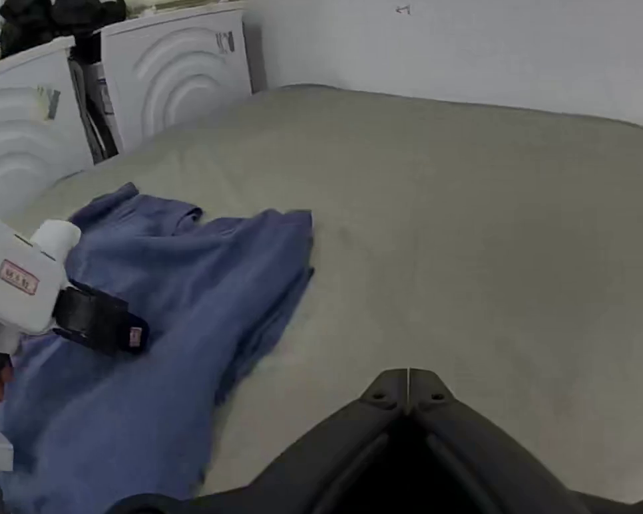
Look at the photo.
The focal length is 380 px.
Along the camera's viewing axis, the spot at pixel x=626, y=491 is 15.6 centimeters out.
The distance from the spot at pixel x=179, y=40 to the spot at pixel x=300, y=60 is 45.5 centimeters.
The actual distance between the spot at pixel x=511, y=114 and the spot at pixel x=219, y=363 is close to 81.5 centimeters.
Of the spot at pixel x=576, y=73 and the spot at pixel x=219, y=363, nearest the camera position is the spot at pixel x=219, y=363.
